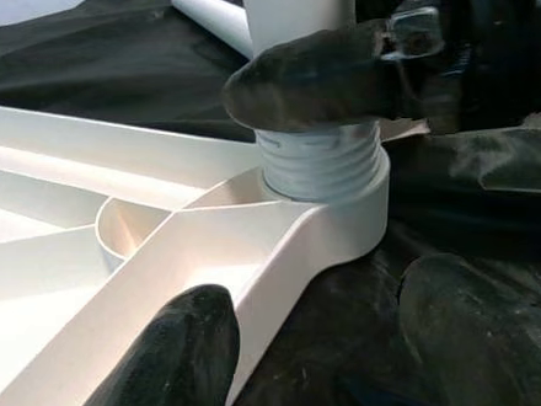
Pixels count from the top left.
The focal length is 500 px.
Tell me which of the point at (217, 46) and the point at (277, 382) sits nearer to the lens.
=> The point at (277, 382).
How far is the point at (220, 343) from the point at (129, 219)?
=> 13.3 cm.
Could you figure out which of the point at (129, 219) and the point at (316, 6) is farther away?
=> The point at (129, 219).
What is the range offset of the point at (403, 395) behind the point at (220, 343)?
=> 6.5 cm.
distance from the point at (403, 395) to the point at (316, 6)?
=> 12.4 cm.
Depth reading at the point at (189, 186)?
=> 24.4 cm.
